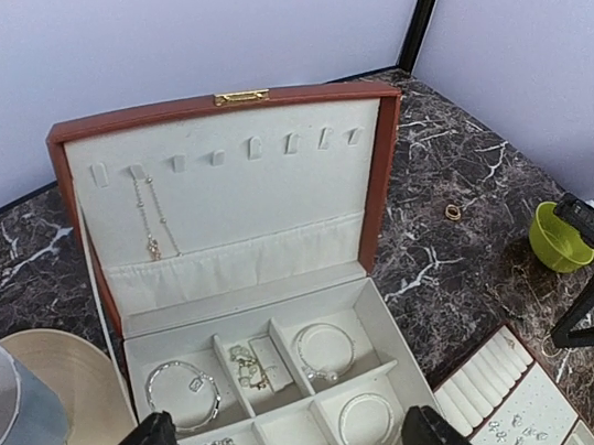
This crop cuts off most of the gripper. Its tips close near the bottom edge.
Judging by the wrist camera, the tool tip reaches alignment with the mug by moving down.
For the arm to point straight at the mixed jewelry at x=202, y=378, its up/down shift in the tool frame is 16.1 centimeters down.
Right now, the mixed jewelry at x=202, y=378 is 24.7 centimeters from the gripper tips.
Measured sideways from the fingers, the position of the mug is 23.8 centimeters to the left.
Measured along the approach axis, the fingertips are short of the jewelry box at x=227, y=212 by 19.0 centimeters.
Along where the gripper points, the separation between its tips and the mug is 8.2 centimeters.
